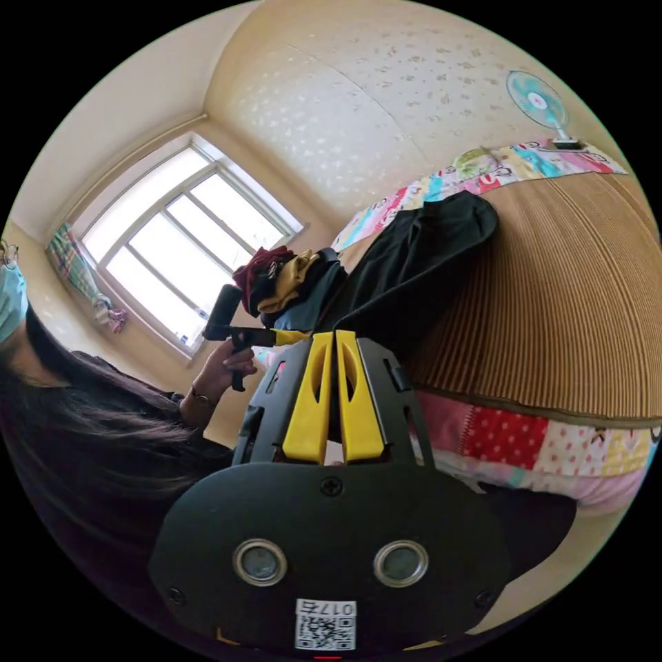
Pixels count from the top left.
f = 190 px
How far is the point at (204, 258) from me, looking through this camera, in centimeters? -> 164.5
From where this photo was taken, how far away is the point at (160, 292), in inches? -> 55.7
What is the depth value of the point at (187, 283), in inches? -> 61.7
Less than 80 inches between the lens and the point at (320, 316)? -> Yep
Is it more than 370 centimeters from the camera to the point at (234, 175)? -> Nope
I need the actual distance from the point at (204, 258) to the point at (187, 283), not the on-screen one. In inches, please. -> 12.3
